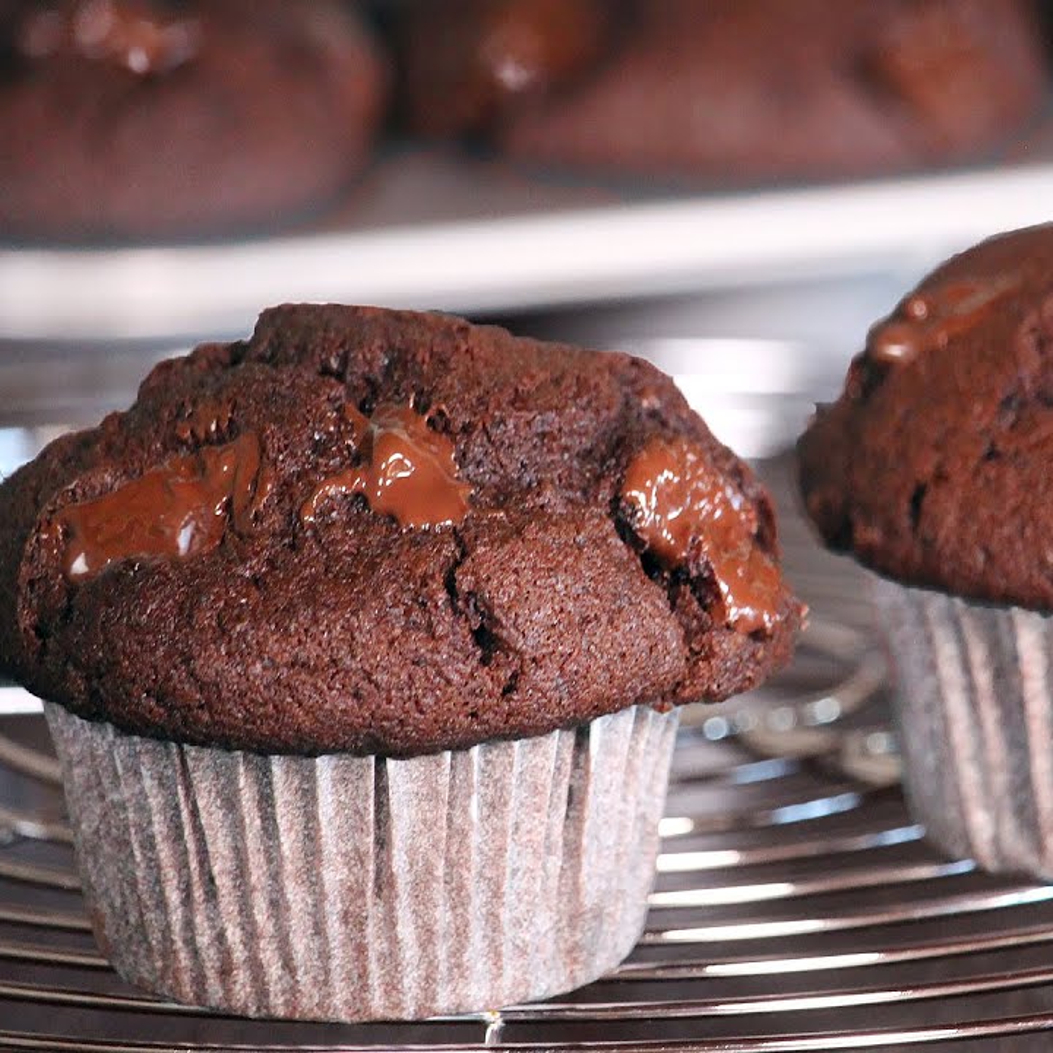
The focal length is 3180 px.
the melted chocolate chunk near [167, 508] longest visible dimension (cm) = 2.0
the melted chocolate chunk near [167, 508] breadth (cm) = 0.9
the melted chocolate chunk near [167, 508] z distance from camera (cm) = 29.7
